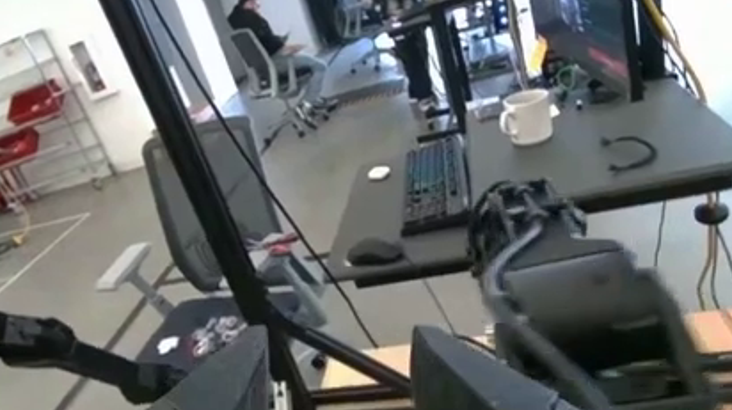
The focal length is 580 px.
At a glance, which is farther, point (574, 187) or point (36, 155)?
point (36, 155)

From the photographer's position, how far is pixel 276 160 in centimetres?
472.8

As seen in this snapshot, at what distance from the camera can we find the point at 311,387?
953 mm

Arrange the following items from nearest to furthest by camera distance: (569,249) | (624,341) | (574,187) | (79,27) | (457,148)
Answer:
1. (624,341)
2. (569,249)
3. (574,187)
4. (457,148)
5. (79,27)

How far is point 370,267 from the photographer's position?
3.923 feet

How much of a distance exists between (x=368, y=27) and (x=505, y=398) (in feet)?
17.842

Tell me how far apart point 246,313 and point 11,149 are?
17.952ft

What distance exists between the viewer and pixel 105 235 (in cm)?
443.1

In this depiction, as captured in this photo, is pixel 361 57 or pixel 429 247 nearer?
pixel 429 247

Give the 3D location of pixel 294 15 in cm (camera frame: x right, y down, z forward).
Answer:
(-71.7, -183.7, 567.0)

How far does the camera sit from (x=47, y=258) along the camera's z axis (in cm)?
434.6

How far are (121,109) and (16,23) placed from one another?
115.1 centimetres

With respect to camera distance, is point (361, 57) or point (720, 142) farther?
point (361, 57)

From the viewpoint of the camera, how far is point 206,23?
564.3 cm

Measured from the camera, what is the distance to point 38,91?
508.6 cm

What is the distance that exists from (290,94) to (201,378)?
5510 millimetres

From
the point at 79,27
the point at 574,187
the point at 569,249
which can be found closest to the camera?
the point at 569,249

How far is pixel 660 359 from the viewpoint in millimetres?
281

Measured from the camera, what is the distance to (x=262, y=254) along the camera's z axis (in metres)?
1.692

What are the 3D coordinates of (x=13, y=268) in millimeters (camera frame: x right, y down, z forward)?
(-2859, 510, 4301)

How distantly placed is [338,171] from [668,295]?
386.1 centimetres

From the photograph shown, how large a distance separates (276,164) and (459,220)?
3.593 metres

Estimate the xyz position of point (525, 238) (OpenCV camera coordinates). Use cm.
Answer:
(9.5, 2.1, 36.2)
